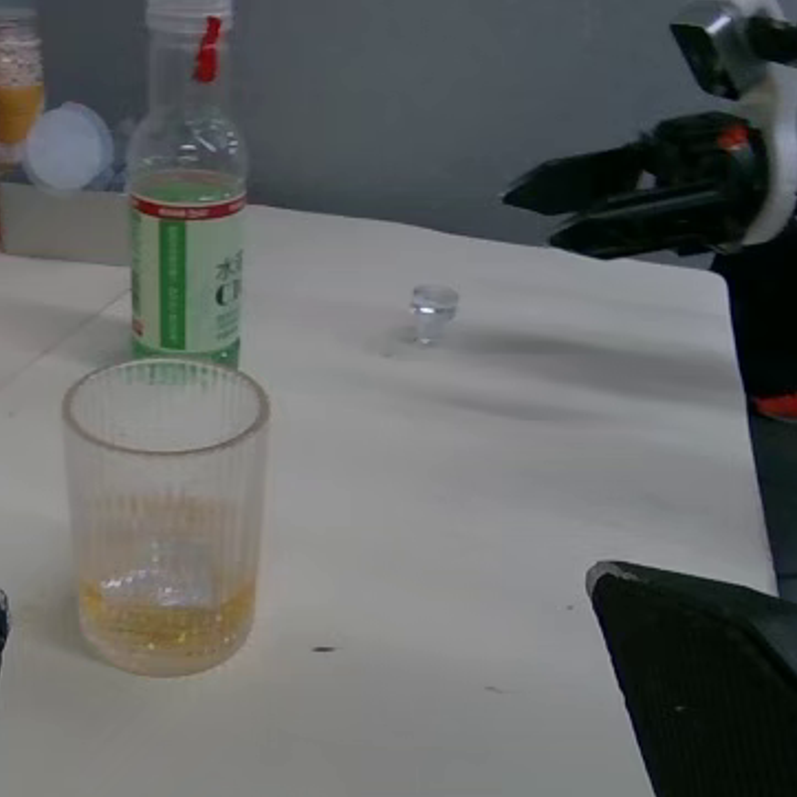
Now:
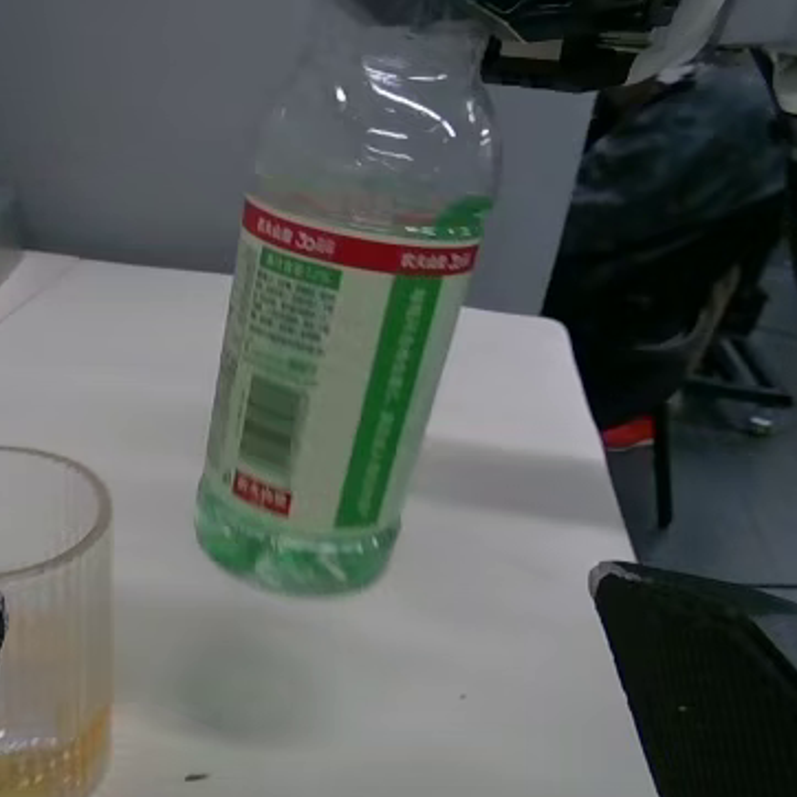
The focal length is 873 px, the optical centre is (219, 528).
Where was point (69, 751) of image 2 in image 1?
[220, 614]
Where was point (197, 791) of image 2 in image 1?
[322, 664]
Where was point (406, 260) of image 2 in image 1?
moved
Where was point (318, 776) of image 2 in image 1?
[431, 658]
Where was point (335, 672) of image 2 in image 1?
[455, 577]
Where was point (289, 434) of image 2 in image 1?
moved
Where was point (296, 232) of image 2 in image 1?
moved
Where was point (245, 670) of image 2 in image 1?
[374, 569]
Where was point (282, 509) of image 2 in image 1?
moved
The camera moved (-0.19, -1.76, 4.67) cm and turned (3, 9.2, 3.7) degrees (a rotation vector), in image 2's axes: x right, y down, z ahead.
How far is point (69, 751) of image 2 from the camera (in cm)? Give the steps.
Same point in image 1: (220, 614)
Lens distortion: small
Corrected for the turn = (220, 614) rotated by (-3, -9.2, -3.7) degrees = (85, 666)
Parallax in y = 666 - 751 = -85 px
Pixels from centre = 666 - 528 = 138 px
Depth = (focal length × move down - pixels from centre × move ahead) / parallax = (873 × (-1.76) - 138 × 4.67) / (-85) = (-1536.48 - 644.46) / (-85) = -2180.94 / (-85) = 25.7 cm
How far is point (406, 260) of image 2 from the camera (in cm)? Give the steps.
Same point in image 1: it moved, so can't triangulate
Depth by eye ≈ 20.8 cm
